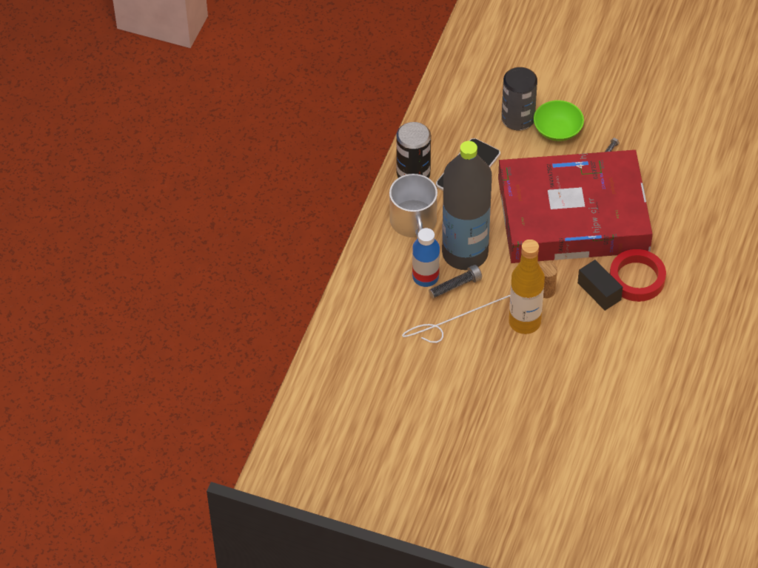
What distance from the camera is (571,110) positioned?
4580 millimetres

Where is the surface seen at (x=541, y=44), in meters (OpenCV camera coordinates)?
(0.329, -0.485, 4.708)

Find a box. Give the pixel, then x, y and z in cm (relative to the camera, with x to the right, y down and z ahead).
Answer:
(575, 205), at (37.1, -14.9, 439.1)

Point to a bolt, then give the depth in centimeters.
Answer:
(457, 282), 433.5 centimeters

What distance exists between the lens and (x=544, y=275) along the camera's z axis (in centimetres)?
419.7

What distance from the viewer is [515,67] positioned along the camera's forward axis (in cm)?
451.2

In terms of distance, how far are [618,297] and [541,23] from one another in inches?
27.98

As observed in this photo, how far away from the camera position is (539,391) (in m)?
4.22

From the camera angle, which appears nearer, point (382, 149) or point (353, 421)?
point (353, 421)

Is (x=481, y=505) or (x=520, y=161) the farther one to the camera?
(x=520, y=161)

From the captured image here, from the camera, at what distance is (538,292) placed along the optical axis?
165.15 inches

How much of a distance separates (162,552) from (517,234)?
121.7 cm

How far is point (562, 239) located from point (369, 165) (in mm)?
1400

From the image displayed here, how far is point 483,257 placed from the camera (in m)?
4.37

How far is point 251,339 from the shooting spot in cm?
537.8

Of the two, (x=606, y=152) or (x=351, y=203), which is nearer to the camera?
(x=606, y=152)

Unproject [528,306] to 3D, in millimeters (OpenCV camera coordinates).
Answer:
(272, 41, 4219)

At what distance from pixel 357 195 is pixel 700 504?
1774 mm

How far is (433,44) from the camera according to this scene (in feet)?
19.38
